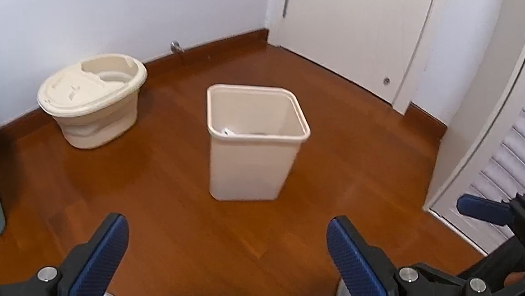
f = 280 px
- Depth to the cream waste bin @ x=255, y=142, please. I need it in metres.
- 0.622 metres
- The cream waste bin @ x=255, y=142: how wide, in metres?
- 0.222 metres
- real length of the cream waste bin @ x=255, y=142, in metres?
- 0.321 metres
